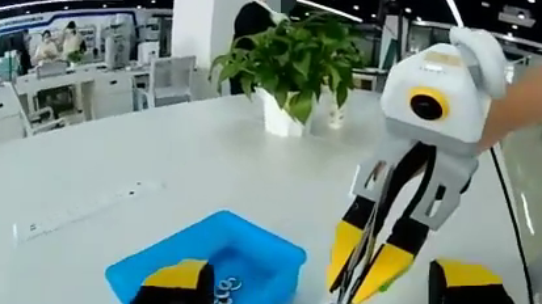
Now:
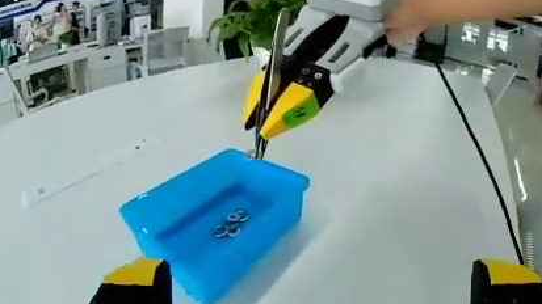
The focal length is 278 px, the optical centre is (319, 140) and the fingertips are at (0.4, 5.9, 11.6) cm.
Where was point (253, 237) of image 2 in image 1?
out of view
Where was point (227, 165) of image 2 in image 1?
[220, 227]
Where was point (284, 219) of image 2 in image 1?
[278, 292]
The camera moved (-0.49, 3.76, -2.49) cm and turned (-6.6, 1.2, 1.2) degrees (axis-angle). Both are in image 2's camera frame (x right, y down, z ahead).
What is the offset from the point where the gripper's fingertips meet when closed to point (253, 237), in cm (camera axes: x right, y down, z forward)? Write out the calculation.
In image 1: out of view, so can't triangulate
Depth by eye ≈ 22.6 cm
Right of the camera ≈ -5.7 cm
Down from the camera ≈ 8.5 cm
From the fingertips = (right, down, depth) - fingertips = (-5.7, 8.5, 22.6) - (0.4, 5.9, 11.6) = (-6.1, 2.6, 11.0) cm
Would the fingertips close on that exact spot? no
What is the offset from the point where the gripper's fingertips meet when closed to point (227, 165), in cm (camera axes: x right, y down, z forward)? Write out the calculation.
In image 1: (220, 227)
Lens distortion: too large to triangulate
Depth by eye ≈ 33.2 cm
Right of the camera ≈ -11.4 cm
Down from the camera ≈ 3.1 cm
From the fingertips = (right, down, depth) - fingertips = (-11.4, 3.1, 33.2) - (0.4, 5.9, 11.6) = (-11.8, -2.8, 21.6) cm
Would the fingertips close on that exact spot? no
